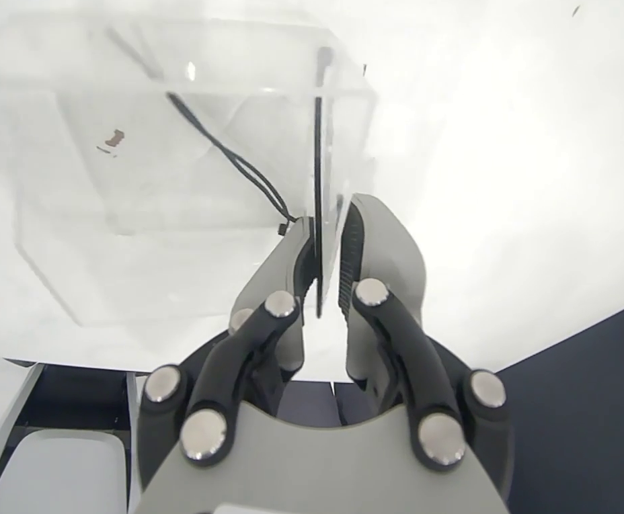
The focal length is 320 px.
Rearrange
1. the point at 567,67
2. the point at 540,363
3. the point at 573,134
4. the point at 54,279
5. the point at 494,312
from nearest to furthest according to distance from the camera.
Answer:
the point at 567,67 < the point at 573,134 < the point at 54,279 < the point at 494,312 < the point at 540,363

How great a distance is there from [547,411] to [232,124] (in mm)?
658

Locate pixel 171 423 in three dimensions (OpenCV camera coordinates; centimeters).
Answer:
(-2.9, 3.4, 6.9)

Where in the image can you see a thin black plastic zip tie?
(317,159)

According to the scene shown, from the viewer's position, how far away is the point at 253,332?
0.266 ft

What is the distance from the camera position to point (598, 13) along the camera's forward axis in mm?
85

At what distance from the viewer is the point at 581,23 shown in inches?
3.43

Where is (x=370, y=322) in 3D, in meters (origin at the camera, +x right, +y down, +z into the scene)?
(0.015, 0.016, 0.084)

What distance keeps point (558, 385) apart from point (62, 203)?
0.628 metres

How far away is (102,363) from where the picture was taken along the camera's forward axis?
0.747ft

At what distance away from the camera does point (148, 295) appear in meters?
0.170

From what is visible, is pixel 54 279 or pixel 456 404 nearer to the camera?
pixel 456 404

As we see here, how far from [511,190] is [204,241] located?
0.144 metres

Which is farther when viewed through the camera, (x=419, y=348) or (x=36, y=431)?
(x=36, y=431)

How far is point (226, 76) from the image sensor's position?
8.6 centimetres

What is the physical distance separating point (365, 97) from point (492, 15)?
0.140 ft

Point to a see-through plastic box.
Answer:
(78, 202)

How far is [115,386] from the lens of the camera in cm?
73.9

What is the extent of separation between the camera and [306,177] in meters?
0.121
